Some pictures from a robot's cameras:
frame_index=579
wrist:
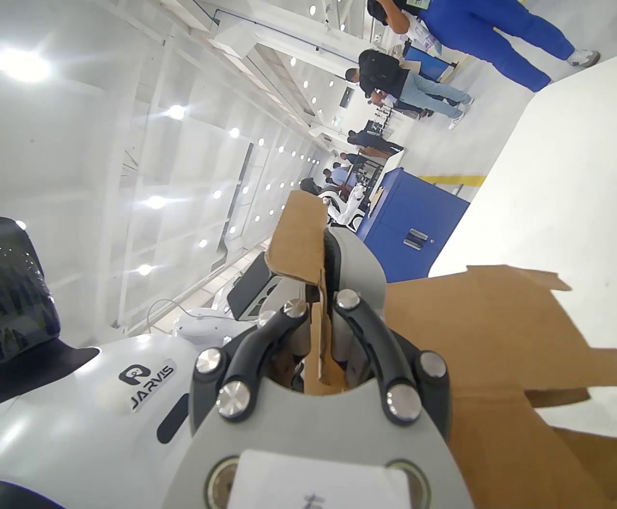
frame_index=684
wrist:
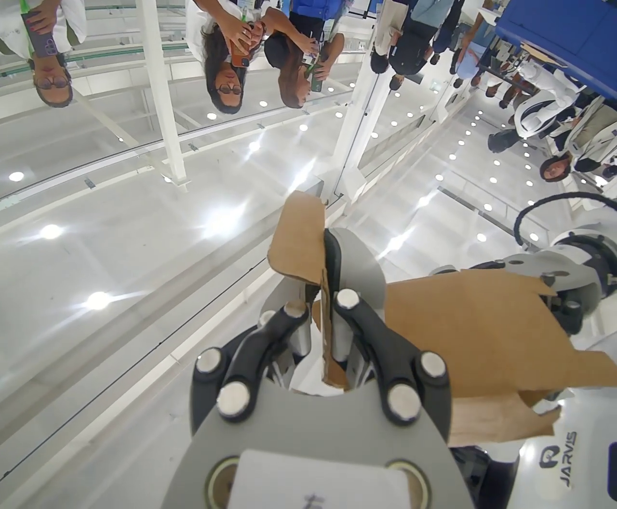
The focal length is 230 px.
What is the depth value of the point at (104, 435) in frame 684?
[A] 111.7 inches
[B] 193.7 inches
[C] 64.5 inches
[A]
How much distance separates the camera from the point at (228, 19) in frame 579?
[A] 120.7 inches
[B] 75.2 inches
[A]
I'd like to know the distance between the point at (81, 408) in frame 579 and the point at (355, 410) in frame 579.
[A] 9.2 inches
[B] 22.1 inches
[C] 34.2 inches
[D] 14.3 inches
[D]
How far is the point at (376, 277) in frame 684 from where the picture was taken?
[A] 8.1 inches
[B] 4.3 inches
[B]
